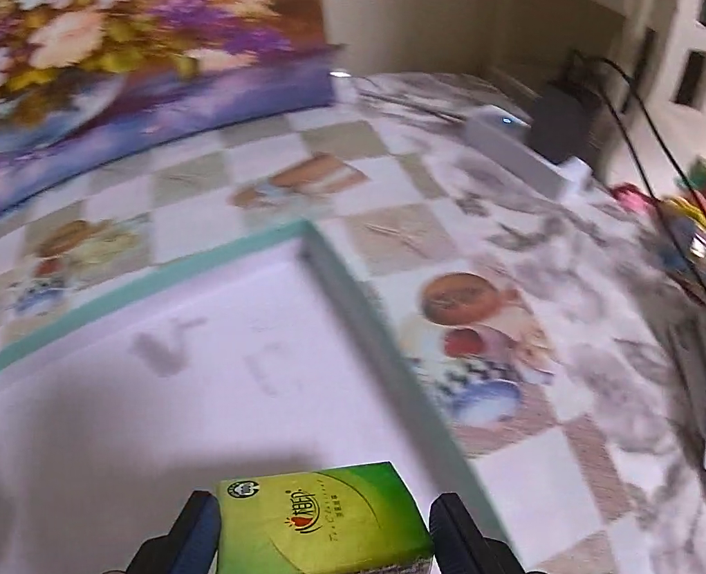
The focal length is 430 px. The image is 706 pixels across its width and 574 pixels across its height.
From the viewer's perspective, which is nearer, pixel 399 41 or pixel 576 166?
pixel 576 166

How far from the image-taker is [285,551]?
0.091 meters

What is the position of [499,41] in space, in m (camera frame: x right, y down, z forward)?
(0.202, -0.350, 0.494)

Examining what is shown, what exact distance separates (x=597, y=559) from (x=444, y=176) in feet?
0.950

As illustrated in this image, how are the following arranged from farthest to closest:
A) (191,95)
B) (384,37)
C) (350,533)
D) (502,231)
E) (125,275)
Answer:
(384,37) > (191,95) > (502,231) > (125,275) > (350,533)

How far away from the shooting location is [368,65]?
1.583ft

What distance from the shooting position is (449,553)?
0.276ft

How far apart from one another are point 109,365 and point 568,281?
0.303 metres

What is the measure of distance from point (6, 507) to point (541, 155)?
45.7 cm

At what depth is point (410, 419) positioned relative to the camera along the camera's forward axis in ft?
0.649

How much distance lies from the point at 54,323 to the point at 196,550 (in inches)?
7.84

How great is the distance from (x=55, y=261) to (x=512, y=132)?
395 millimetres

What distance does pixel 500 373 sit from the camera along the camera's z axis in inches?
8.80

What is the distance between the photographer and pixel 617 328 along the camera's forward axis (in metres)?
0.249

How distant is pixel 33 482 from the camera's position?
16.8cm

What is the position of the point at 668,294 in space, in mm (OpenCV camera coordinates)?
(252, -11, 274)

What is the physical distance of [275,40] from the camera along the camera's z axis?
1.188 ft

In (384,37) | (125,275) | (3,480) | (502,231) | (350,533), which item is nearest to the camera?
(350,533)

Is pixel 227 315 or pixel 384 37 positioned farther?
pixel 384 37

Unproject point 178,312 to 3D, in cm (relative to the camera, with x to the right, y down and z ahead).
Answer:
(-10.5, 1.3, 24.2)

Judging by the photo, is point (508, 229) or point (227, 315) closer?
point (227, 315)

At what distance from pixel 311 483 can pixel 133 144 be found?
15.13 inches

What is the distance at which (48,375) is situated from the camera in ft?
0.695
